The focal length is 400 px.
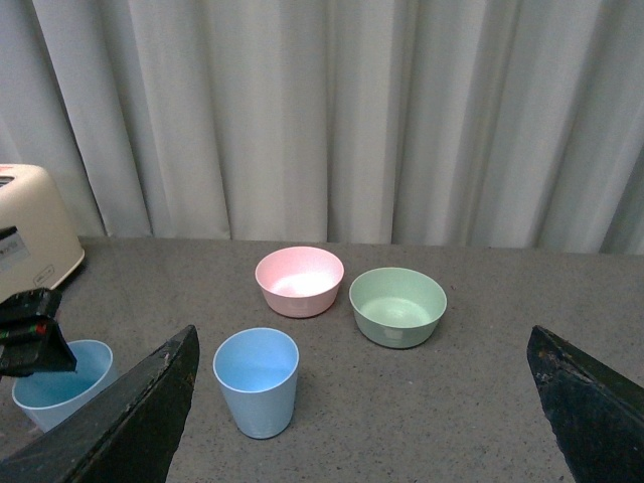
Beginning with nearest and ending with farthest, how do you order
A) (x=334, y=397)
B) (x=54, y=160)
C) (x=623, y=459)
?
(x=623, y=459)
(x=334, y=397)
(x=54, y=160)

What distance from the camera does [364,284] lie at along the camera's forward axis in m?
0.53

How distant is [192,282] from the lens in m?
0.60

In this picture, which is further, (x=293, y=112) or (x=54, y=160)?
(x=54, y=160)

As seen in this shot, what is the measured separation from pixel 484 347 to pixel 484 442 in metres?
0.13

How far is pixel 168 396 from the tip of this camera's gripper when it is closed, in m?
0.04

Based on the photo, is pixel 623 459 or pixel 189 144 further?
pixel 189 144

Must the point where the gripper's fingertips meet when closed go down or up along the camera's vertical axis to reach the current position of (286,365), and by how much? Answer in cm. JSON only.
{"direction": "down", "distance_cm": 9.7}

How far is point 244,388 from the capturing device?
1.333 ft

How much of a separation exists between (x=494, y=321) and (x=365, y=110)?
0.35 m

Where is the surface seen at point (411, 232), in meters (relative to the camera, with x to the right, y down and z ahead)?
(0.159, -0.024, 0.722)

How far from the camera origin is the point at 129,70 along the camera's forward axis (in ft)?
1.90

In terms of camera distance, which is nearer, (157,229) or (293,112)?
(293,112)

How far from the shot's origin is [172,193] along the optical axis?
0.66 meters

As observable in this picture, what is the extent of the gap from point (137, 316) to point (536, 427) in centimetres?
48.9

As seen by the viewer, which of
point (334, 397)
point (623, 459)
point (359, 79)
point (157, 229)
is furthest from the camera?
point (157, 229)

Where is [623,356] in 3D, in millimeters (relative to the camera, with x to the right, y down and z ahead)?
(355, 131, 469)

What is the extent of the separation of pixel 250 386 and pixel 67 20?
516mm

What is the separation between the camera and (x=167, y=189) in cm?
65.1

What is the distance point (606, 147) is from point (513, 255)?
0.707ft

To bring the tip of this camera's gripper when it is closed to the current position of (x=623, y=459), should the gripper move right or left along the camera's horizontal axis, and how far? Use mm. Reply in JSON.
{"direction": "right", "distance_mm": 47}

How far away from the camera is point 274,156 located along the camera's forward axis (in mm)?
622

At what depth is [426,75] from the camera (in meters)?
0.59

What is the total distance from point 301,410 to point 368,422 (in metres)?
0.07

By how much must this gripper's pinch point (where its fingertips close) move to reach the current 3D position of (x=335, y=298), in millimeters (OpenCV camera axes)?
(10, 51, 465)

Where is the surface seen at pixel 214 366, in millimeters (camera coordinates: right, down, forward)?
(-94, 105, 349)

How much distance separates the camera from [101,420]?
6.7cm
